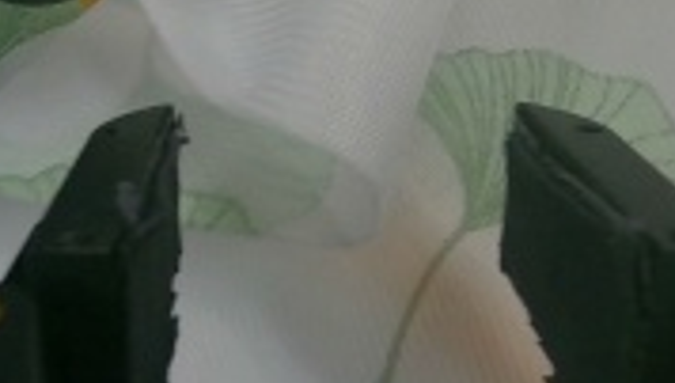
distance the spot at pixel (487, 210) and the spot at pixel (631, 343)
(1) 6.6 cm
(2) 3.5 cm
1
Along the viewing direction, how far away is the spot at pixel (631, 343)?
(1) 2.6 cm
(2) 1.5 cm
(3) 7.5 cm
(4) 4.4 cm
3
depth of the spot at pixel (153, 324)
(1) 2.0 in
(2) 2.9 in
2
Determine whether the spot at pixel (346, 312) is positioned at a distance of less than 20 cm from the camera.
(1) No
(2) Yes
2
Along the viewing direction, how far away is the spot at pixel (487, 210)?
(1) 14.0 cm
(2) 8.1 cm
1
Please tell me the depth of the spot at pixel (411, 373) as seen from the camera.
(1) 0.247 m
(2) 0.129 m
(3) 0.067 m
2
